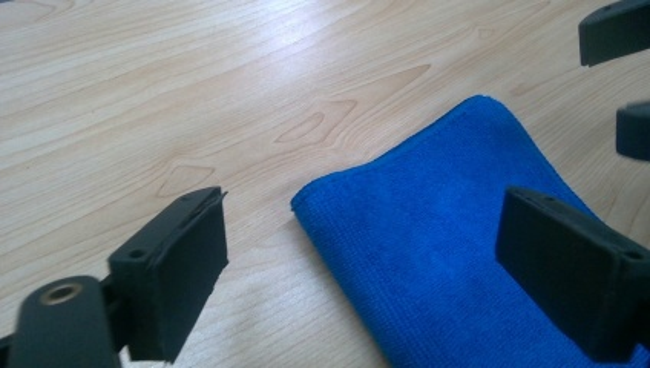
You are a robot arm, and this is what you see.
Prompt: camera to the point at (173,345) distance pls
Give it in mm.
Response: Estimated at 70 millimeters.

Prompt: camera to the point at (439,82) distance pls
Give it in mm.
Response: Estimated at 236 millimeters.

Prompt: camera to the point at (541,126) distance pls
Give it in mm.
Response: Estimated at 227 millimeters.

